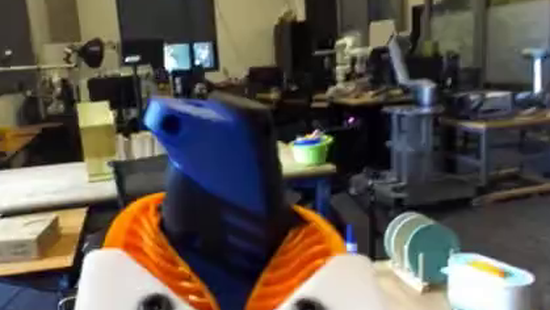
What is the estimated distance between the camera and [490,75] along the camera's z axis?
4.950m

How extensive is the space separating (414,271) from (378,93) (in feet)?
11.737

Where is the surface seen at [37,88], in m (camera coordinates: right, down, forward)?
(-2.330, -0.654, 4.521)

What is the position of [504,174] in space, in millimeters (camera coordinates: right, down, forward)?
(1766, 152, 3918)

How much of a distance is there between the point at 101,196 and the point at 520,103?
3.502 metres

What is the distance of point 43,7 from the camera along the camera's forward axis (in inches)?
194.63

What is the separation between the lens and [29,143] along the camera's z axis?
3.737 metres

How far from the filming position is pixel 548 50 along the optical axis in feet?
13.556

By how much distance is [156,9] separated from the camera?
5.766 m

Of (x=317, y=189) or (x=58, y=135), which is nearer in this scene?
(x=317, y=189)

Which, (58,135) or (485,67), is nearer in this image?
(58,135)

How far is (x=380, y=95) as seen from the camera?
4299 millimetres

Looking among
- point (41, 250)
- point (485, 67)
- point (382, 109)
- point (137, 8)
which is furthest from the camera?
point (137, 8)

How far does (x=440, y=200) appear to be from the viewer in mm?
3422

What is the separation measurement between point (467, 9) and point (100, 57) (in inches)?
145.87

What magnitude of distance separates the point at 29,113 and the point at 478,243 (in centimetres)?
394.4

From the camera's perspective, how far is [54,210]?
1776mm
